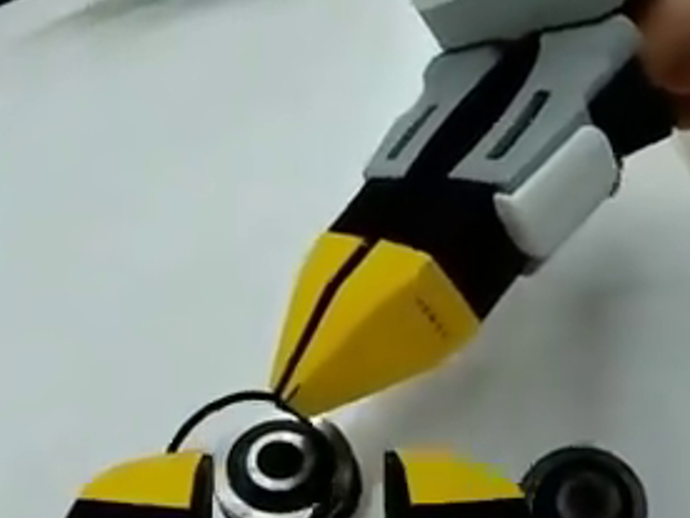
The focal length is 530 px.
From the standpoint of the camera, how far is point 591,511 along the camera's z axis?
0.412 ft

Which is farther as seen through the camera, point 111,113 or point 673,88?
point 111,113

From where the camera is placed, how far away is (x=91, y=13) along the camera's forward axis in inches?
26.46

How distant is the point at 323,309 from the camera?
0.136 metres

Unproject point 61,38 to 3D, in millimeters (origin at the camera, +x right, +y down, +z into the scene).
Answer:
(-373, -283, 580)

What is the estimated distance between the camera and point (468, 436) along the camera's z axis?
16.9 centimetres

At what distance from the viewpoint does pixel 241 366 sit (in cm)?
19.3

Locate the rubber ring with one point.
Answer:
(203,419)

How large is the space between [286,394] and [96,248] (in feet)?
0.557

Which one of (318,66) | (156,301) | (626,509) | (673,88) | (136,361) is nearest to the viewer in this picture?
(626,509)

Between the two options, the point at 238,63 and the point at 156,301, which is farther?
the point at 238,63

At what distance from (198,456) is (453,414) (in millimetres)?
101

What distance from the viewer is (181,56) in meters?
0.471

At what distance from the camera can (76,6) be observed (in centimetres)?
74.6

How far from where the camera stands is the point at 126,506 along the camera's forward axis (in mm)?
82

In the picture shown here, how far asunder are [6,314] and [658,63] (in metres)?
0.280

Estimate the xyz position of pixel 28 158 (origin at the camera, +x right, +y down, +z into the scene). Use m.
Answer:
(-0.225, -0.068, 0.324)

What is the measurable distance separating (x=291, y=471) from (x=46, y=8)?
965 millimetres
